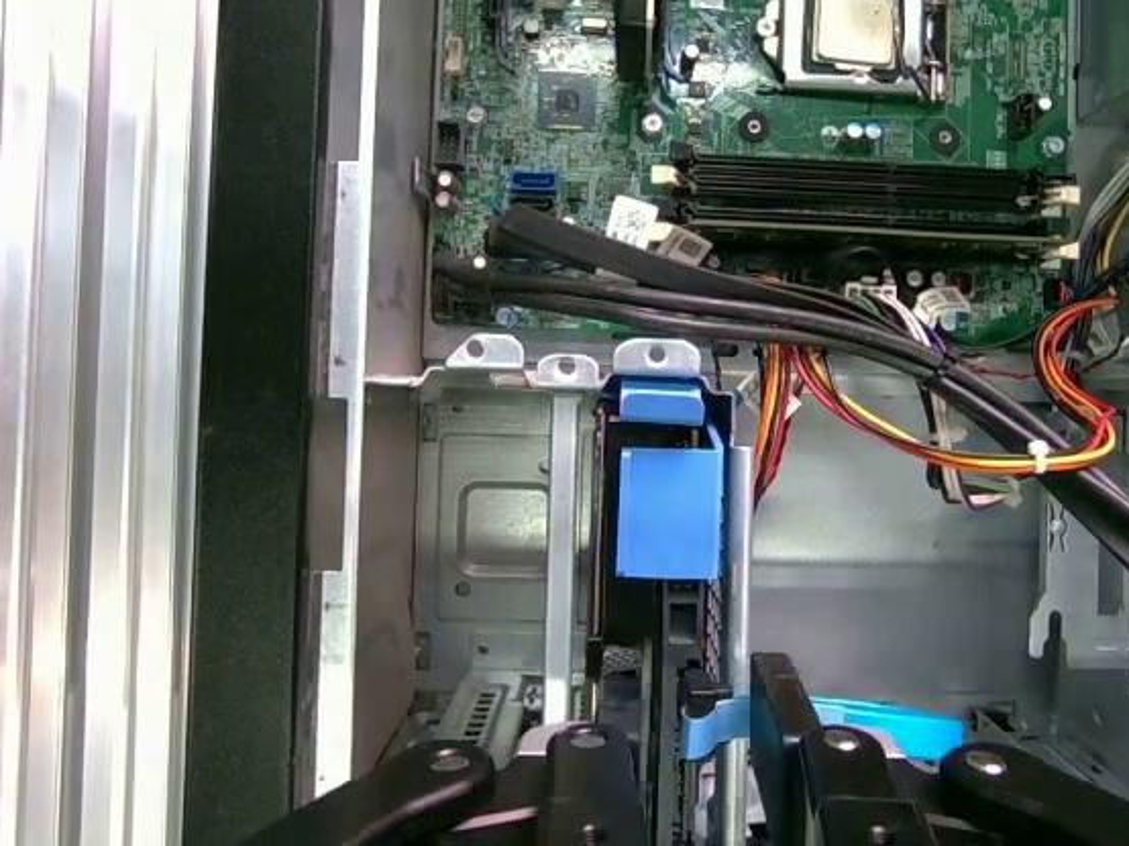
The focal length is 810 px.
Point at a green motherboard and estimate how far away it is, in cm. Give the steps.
Location: (532, 92)
Edge pixels: (437, 60), (1070, 60)
Span in the image = 1070 − 437 = 633 px
Physical span ≈ 24.8 cm
Depth = focal length × physical span / span in the image = 810 × 24.8 / 633 = 31.7 cm
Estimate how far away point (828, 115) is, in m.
0.311
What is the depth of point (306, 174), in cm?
14.4
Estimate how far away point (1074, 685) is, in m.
0.306
